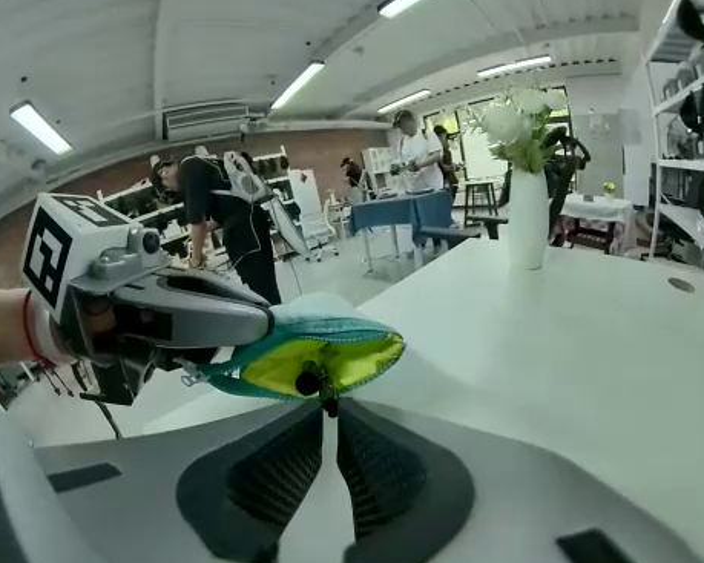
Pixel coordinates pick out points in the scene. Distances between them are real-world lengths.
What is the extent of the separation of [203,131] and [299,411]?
4498mm

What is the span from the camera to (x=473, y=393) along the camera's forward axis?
7.83 inches

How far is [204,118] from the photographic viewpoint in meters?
2.62

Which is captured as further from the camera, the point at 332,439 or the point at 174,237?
the point at 174,237

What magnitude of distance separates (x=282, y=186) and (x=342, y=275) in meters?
2.18

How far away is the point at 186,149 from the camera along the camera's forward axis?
2925 mm

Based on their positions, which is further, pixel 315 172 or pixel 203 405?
pixel 315 172

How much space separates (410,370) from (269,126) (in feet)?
15.40

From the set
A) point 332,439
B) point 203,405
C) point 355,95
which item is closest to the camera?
point 332,439

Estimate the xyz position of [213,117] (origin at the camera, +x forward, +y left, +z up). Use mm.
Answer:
(2702, 2006, 2486)

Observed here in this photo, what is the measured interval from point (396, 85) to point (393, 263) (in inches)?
132.42

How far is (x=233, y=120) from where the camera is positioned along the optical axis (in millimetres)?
2956

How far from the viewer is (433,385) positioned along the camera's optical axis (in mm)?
219

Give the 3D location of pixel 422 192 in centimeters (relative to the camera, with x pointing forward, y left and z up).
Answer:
(224.4, -71.9, 89.5)

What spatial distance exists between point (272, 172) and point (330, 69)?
6.141 feet

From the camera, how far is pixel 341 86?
3.36m

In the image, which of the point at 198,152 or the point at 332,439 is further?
the point at 198,152

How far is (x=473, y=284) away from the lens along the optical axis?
391 millimetres

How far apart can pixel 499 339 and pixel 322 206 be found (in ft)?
14.40

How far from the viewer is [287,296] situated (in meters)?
2.60

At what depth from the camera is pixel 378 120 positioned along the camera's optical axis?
4.66m

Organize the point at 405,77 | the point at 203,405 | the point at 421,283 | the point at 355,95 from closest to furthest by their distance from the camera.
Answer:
the point at 203,405 < the point at 421,283 < the point at 405,77 < the point at 355,95

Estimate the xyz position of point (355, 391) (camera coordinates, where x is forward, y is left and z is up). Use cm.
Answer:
(23.2, -0.5, -11.6)
